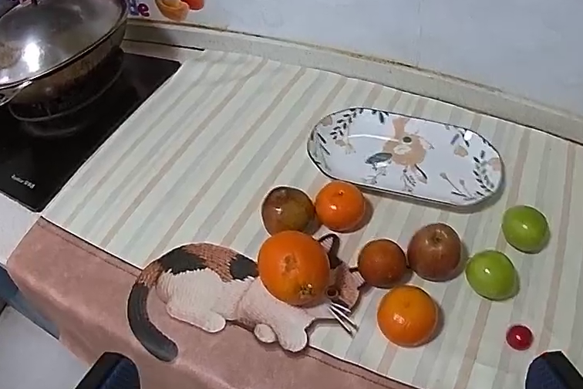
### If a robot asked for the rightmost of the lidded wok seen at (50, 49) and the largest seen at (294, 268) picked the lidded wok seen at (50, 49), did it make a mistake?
yes

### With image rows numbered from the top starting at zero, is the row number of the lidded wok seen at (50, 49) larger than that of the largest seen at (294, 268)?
no

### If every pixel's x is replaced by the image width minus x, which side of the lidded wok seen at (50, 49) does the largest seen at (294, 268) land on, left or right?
left

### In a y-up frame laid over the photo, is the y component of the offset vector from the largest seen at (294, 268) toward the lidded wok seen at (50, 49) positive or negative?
positive

